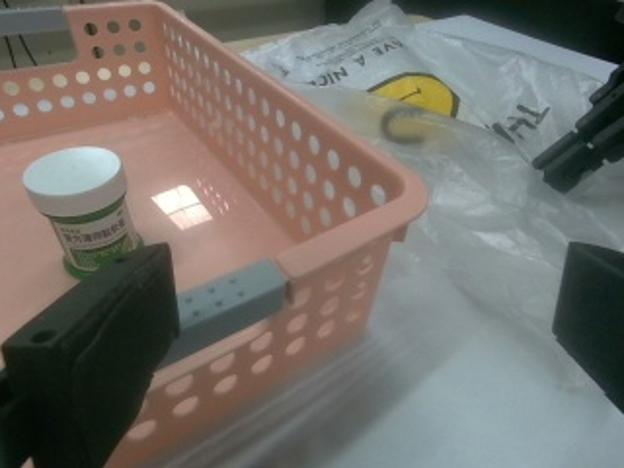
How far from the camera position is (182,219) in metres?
0.258

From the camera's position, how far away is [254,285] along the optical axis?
0.365ft

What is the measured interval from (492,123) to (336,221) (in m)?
0.235

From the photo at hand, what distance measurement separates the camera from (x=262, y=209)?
26.3 cm

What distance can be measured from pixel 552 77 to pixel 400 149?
0.183 meters

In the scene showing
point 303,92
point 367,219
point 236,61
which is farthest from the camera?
point 303,92

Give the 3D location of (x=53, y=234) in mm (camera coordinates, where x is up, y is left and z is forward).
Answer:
(-1, 146, 242)

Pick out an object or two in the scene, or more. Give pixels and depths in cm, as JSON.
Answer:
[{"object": "small green-labelled jar", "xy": [82, 211], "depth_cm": 18.6}]

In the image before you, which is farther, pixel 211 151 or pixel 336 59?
pixel 336 59

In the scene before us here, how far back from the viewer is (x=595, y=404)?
180 millimetres

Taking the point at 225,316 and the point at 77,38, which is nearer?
the point at 225,316

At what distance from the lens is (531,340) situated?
0.204m

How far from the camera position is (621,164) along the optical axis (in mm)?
331

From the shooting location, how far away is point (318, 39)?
475 millimetres

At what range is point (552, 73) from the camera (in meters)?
0.385

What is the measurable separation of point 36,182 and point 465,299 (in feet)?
0.693

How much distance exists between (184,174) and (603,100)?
28.7 centimetres

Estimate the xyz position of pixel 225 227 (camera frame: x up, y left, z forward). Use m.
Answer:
(0.004, 0.051, 0.253)
